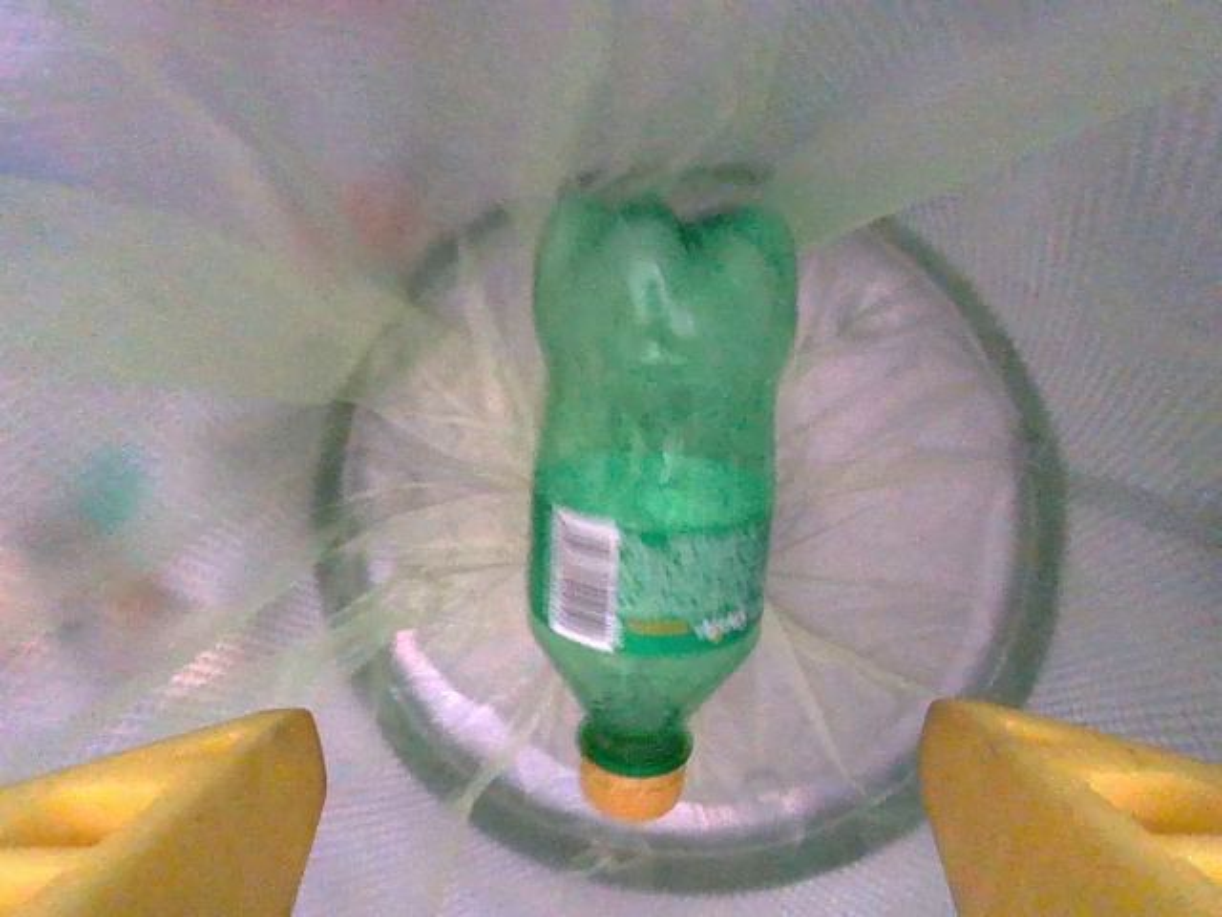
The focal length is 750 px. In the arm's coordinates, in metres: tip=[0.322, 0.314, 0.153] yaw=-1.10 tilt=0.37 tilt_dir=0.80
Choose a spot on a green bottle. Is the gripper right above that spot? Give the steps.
Green bottle: pixel (663, 316)
Spot straight below the gripper: (661, 581)
Offset right in the image ≈ 0.000 m
Offset up in the image ≈ 0.060 m
Image right, in the arm's axes = (cos(yaw), sin(yaw)) = (cos(-1.10), sin(-1.10)) = (0.454, -0.891)
Image up, in the arm's axes = (-sin(yaw), cos(yaw)) = (0.891, 0.454)
Move = offset right · image right + offset up · image up = 0.000 · (0.454, -0.891) + 0.060 · (0.891, 0.454) = (0.053, 0.027) m
Target = tip + move = (0.322, 0.314) + (0.053, 0.027) = (0.375, 0.341) m
Length of the move = √(0.053² + 0.027²) = 0.059 m
Lined up (within 0.02 m)? 0.059 ≥ 0.02, so no
